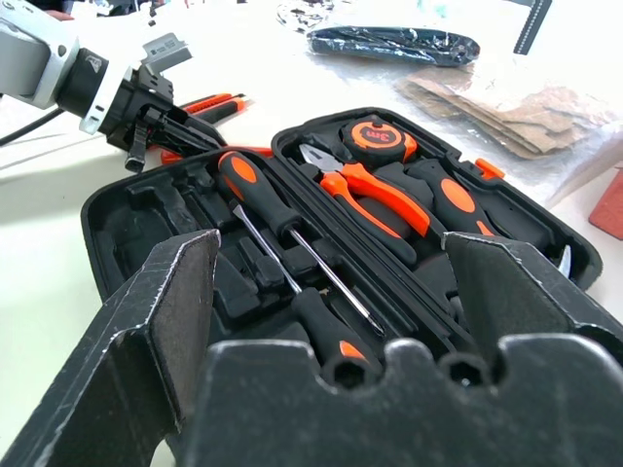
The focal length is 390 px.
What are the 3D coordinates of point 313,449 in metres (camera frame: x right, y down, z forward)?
(0.001, 0.023, 0.039)

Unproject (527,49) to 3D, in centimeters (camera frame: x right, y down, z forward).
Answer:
(46.4, -38.0, 80.2)

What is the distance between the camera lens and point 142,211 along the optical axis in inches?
10.97

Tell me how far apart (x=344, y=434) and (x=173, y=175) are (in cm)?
27.7

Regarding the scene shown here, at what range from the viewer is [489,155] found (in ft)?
1.261

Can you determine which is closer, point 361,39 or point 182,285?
point 182,285

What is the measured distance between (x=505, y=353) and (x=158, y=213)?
26.8 centimetres

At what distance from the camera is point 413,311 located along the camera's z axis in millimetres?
212

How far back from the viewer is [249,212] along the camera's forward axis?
268 millimetres

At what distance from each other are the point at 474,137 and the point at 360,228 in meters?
0.228

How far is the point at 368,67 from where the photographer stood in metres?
0.520

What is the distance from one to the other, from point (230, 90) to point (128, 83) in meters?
0.196

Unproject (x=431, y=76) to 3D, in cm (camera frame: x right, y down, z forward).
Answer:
(15.5, -19.0, 47.5)

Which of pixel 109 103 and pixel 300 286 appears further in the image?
pixel 109 103

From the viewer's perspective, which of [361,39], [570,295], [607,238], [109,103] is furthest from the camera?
[361,39]

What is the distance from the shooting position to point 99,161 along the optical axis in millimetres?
346

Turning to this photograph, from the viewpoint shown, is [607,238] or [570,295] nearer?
[570,295]

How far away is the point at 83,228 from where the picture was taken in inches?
9.37

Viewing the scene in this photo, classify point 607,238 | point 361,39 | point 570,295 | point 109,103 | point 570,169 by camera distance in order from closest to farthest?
point 570,295 < point 109,103 < point 607,238 < point 570,169 < point 361,39

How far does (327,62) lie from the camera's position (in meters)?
0.527

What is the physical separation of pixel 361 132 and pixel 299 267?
16.3cm

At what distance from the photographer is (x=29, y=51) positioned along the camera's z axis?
0.236 metres

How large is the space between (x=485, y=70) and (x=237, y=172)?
15.22 inches
